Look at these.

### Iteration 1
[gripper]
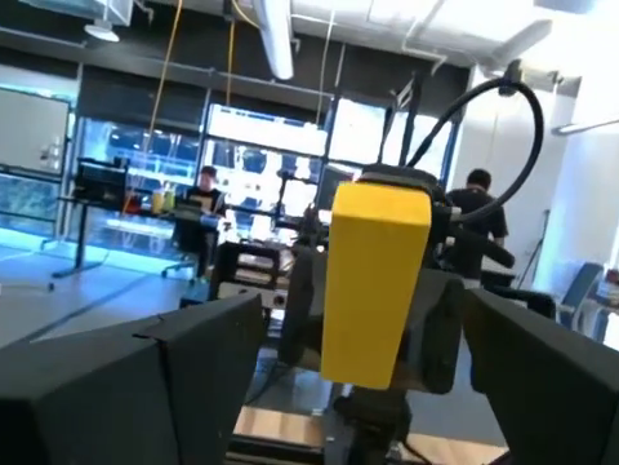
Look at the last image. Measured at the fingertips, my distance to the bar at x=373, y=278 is 1 cm.

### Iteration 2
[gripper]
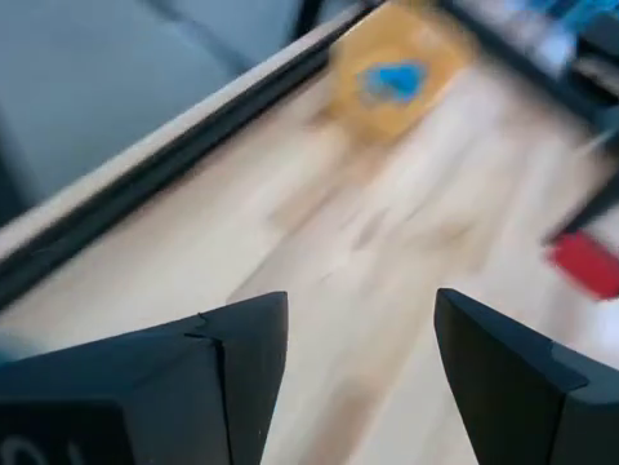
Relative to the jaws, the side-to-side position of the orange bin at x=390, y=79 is 6 cm to the right.

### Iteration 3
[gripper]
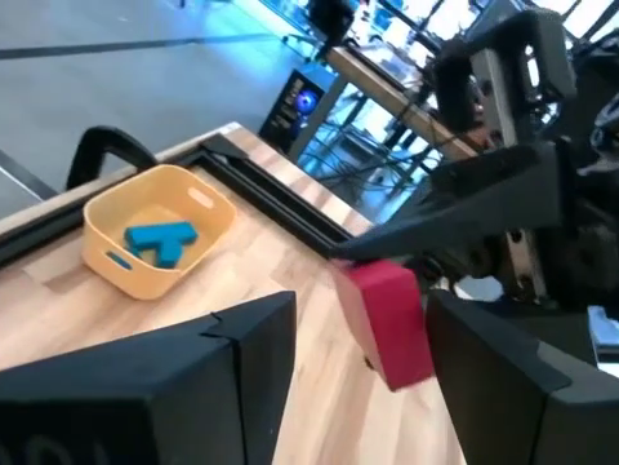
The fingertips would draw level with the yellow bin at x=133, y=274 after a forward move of 25 cm.

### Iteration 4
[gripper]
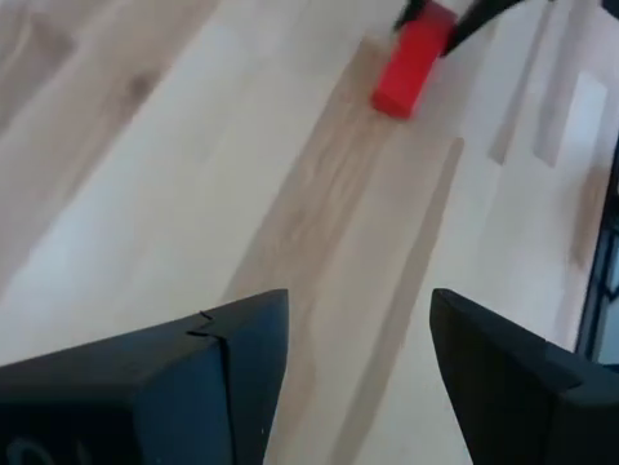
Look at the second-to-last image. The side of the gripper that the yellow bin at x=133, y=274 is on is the left.
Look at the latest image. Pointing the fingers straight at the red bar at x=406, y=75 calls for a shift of 4 cm to the right and 6 cm up.
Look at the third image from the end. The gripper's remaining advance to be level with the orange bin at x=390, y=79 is 37 cm.
